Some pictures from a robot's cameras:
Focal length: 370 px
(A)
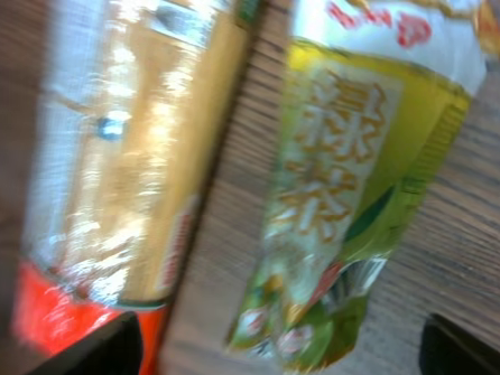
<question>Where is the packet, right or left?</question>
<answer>Left</answer>
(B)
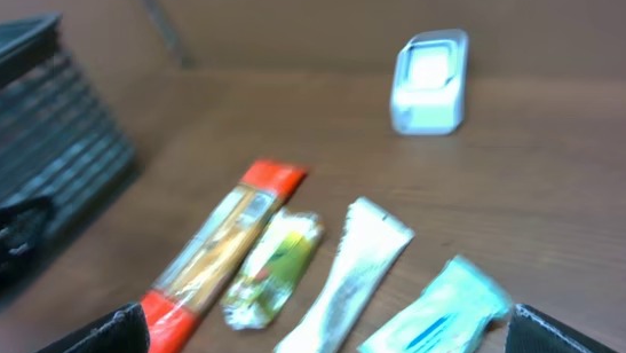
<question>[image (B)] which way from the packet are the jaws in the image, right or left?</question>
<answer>Left</answer>
